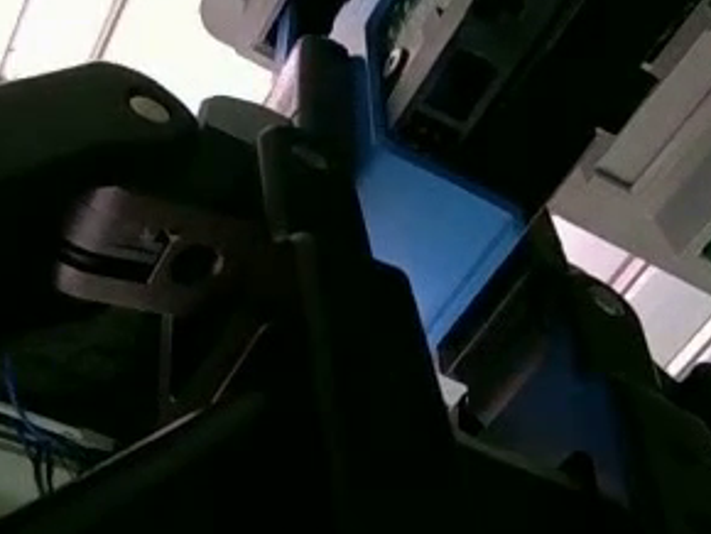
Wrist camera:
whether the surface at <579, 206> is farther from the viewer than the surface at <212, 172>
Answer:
yep
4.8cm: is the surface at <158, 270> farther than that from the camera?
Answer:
yep
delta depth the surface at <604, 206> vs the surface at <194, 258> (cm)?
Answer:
18.2cm
